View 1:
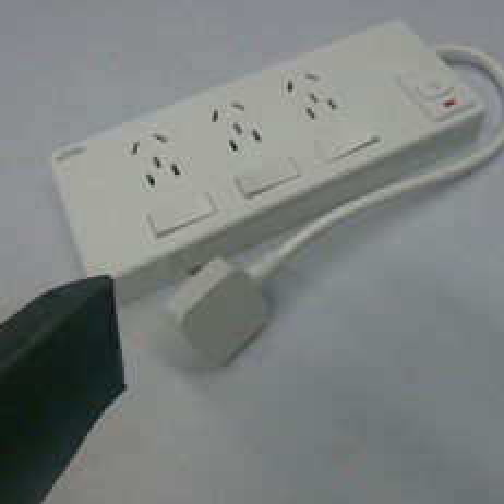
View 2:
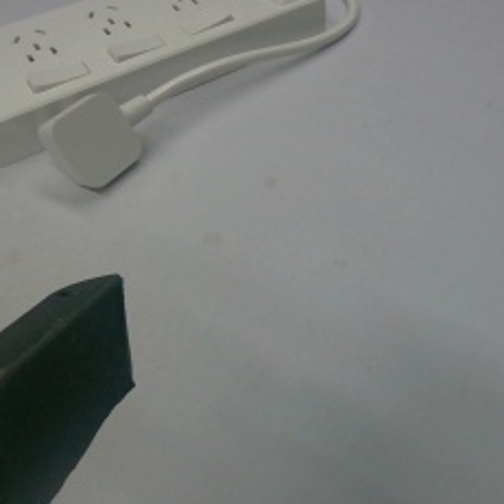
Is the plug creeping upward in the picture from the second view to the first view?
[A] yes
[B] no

[B]

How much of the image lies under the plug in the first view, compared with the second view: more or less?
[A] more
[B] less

[B]

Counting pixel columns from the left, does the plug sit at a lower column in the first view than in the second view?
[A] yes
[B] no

[B]

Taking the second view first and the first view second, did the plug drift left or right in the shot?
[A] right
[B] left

[A]

